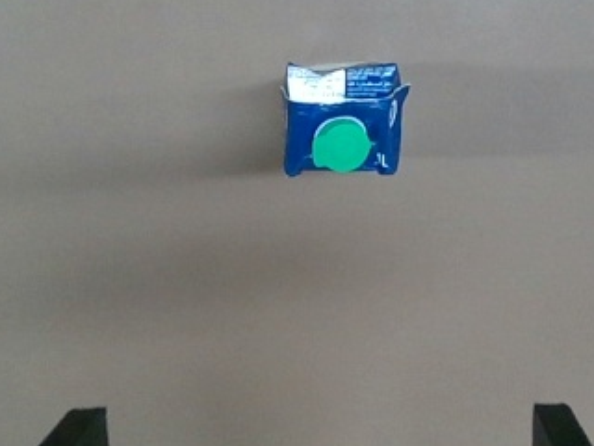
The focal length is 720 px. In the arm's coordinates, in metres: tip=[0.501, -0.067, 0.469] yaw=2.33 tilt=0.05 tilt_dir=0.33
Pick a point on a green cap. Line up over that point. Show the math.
Green cap: at (340, 147)
Spot straight below the gripper: (361, 137)
Error right in the image ≈ -0.008 m
Error up in the image ≈ 0.022 m
Image right, in the arm's axes = (cos(yaw), sin(yaw)) = (cos(2.33), sin(2.33)) = (-0.688, 0.725)
Image up, in the arm's axes = (-sin(yaw), cos(yaw)) = (-0.725, -0.688)
Move = error right * image right + error up * image up = -0.008 * (-0.688, 0.725) + 0.022 * (-0.725, -0.688) = (-0.010, -0.021) m
Goal = tip + move = (0.501, -0.067) + (-0.010, -0.021) = (0.491, -0.088) m
Length of the move = sqrt((-0.010)^2 + (-0.021)^2) = 0.023 m
Lined up to begin with (within 0.02 m)? 0.023 >= 0.02, so no
